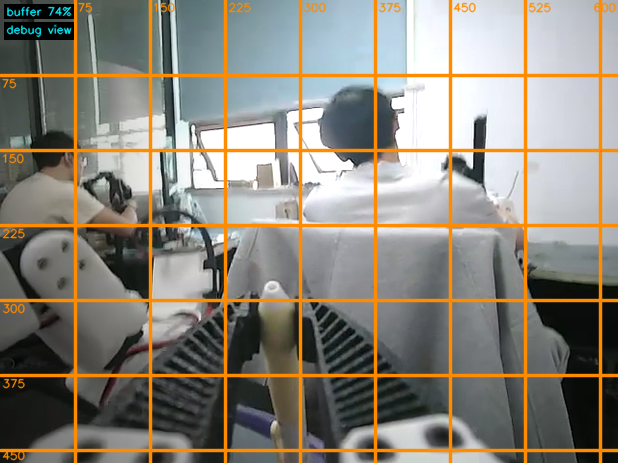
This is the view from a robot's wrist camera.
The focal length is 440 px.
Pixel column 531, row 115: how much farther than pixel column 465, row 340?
1.08 m

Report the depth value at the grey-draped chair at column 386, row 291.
0.65 m

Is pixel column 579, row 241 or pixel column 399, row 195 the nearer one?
pixel column 399, row 195

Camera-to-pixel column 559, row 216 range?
1.66 m

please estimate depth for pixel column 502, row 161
1.78 m

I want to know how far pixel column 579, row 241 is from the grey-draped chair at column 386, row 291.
1.33 m

